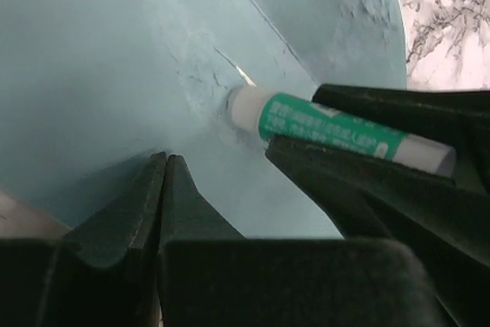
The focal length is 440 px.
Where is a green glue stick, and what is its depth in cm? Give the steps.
Location: (261, 112)
Edges: (227, 105), (455, 158)
Size in the image = √((455 − 227)² + (158 − 105)²) = 234 px
True size ≈ 7.9 cm
Distance = focal length × true size / size in the image = 440 × 7.9 / 234 = 14.9 cm
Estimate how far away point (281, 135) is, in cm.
15.0
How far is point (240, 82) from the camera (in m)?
0.18
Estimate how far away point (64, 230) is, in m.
0.13
